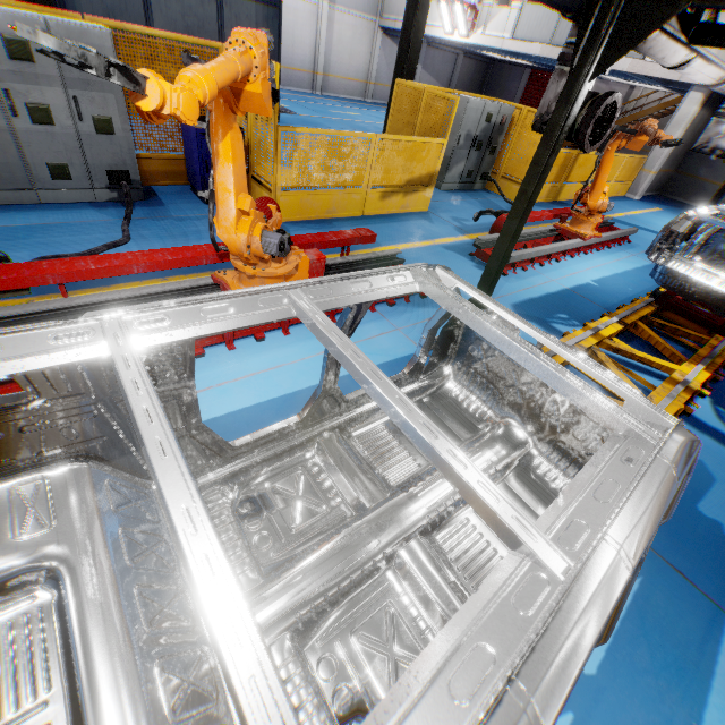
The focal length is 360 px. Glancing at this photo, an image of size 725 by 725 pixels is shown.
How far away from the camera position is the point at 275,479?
8.10 feet

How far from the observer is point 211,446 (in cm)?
212

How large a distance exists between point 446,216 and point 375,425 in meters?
7.19

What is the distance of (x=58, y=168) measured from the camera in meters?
5.32

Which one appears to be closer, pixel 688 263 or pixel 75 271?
pixel 75 271

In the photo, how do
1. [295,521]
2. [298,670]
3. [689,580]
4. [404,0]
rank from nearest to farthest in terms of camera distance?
1. [298,670]
2. [295,521]
3. [689,580]
4. [404,0]

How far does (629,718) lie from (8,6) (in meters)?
9.42

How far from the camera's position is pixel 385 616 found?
1.98 m

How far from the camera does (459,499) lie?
8.23 feet

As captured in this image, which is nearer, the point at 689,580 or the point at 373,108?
the point at 689,580

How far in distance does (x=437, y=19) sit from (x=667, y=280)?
2137 cm

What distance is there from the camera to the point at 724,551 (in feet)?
10.1

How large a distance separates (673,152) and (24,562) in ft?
72.2

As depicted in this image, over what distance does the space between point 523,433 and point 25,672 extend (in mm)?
2959

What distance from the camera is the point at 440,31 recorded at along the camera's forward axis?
19.4 meters

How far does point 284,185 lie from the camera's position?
6.27 m

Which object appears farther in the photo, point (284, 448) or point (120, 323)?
point (284, 448)

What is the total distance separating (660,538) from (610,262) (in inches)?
283

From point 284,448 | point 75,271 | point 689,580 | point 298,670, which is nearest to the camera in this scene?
point 298,670

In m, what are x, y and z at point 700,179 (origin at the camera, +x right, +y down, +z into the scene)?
(14.97, -8.10, 16.05)

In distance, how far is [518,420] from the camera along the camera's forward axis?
292cm

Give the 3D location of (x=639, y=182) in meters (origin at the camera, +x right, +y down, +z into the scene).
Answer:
(11.28, -7.31, 14.77)

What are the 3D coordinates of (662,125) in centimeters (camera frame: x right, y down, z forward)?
(1855, -1469, 2244)
